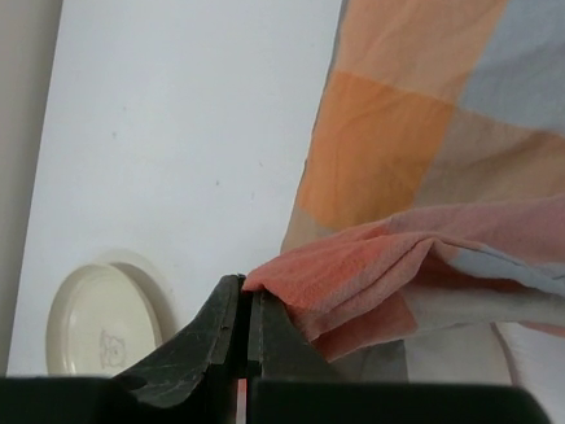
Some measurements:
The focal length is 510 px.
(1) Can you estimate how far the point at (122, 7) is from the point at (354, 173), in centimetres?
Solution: 38.4
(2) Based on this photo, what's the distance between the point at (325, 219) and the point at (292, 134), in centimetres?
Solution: 9.9
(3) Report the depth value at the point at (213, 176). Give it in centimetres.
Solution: 48.1
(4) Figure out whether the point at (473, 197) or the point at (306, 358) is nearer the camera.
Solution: point at (306, 358)
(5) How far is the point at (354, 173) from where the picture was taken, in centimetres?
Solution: 35.2
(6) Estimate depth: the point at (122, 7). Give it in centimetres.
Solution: 57.7
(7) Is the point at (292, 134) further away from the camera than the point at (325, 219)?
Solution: Yes.
